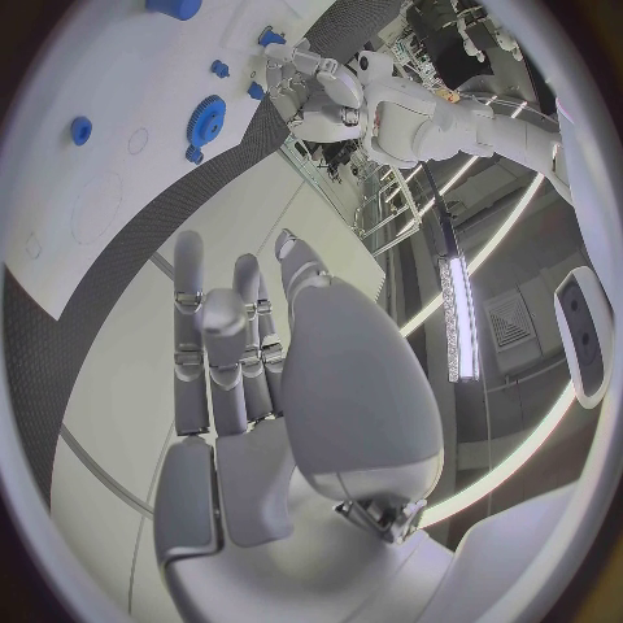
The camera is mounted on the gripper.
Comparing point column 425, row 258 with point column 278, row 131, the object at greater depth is point column 425, row 258.
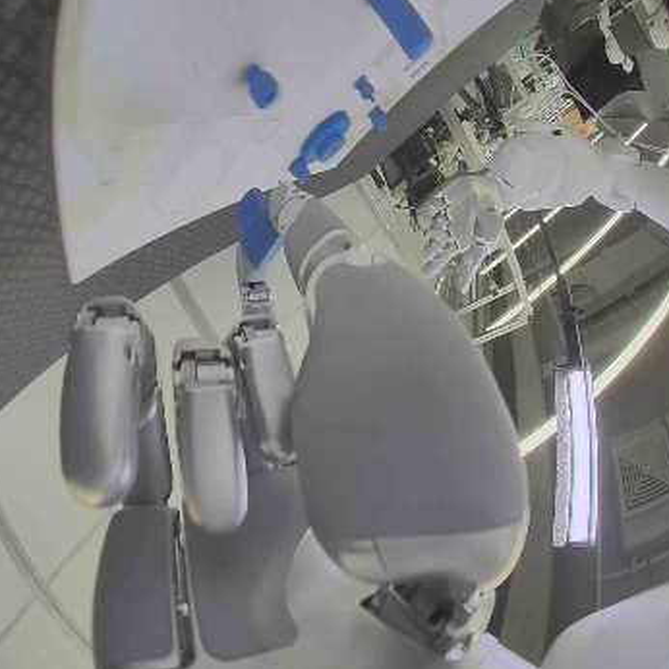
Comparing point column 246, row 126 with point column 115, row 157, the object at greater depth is point column 246, row 126.
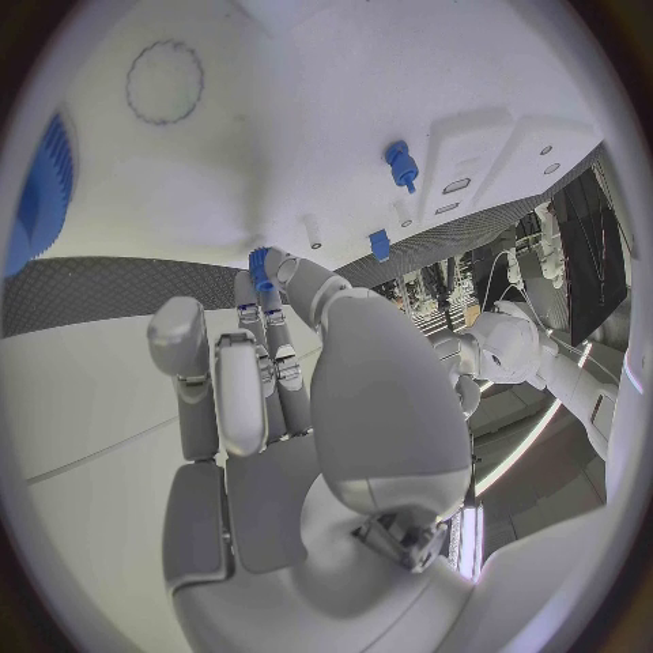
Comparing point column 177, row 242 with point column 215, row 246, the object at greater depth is point column 215, row 246.
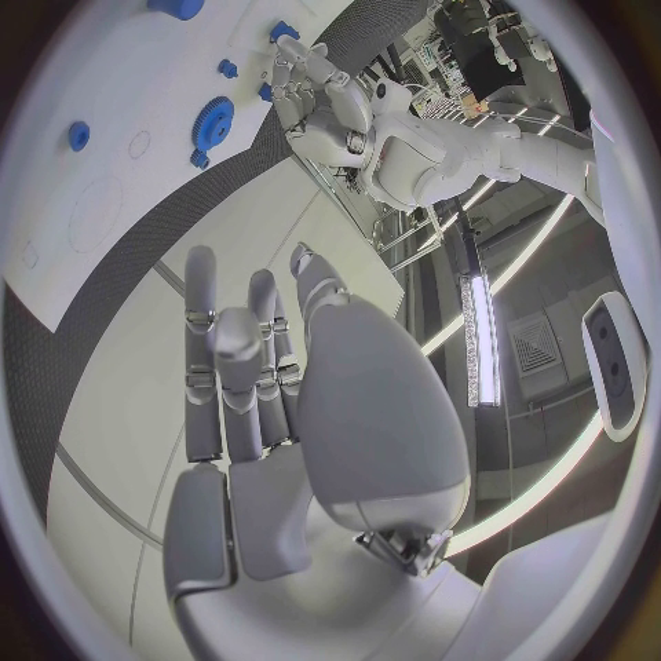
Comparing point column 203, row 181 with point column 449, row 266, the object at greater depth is point column 449, row 266.
